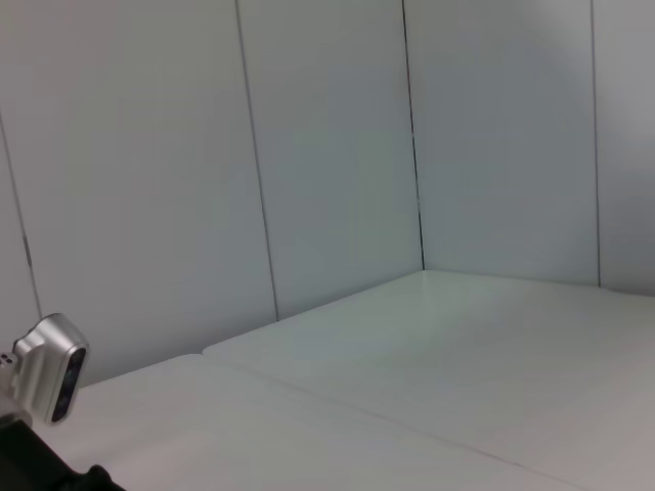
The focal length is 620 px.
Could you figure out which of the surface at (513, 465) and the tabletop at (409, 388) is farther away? the tabletop at (409, 388)
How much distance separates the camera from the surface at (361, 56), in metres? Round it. 1.22 m
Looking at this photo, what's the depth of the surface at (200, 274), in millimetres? 1061 mm
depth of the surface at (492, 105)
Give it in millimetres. 1176 mm
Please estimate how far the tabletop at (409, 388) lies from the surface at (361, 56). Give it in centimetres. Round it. 71 cm
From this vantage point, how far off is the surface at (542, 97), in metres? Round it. 1.10 m
